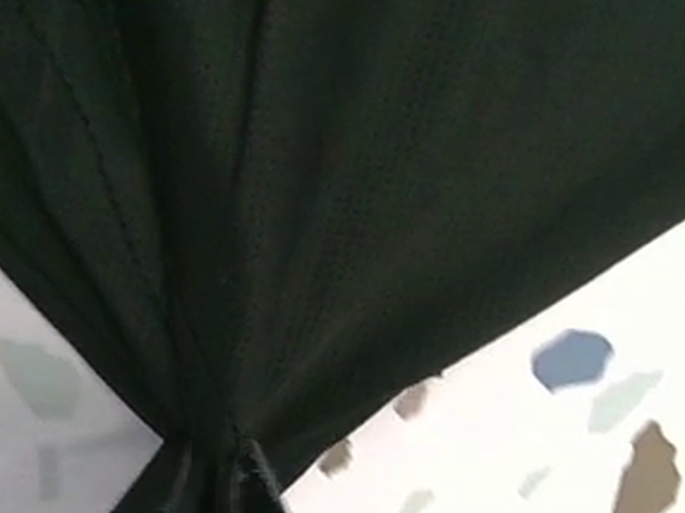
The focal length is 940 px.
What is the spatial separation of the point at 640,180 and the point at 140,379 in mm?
90

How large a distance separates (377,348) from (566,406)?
0.140ft

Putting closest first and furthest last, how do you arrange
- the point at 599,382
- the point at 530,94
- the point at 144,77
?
the point at 144,77
the point at 530,94
the point at 599,382

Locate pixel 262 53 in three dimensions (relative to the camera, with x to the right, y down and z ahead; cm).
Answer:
(-1.2, -3.0, 13.8)

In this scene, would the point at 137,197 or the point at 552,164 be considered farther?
the point at 552,164

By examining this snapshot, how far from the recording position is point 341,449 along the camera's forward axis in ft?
0.54

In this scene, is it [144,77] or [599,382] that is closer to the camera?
[144,77]

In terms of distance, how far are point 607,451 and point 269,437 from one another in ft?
0.23

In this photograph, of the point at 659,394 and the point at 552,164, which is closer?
the point at 552,164

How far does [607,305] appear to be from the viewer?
17.1 cm

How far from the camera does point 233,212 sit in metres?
0.14

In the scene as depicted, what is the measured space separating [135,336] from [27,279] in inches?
0.73

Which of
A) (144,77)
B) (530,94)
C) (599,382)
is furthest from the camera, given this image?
(599,382)

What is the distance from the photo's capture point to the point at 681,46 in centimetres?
16.0

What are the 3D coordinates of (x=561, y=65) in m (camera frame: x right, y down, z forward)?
(0.035, -0.031, 0.155)

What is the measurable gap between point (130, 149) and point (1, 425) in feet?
0.16

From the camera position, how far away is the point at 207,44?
0.13 m

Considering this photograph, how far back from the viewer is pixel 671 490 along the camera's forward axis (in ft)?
0.63

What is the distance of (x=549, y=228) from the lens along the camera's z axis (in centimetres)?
16.0

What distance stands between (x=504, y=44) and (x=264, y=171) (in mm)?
43

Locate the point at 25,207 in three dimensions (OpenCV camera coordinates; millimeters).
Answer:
(-45, -7, 129)

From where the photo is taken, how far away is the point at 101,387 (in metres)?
0.14

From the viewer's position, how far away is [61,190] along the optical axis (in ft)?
0.43
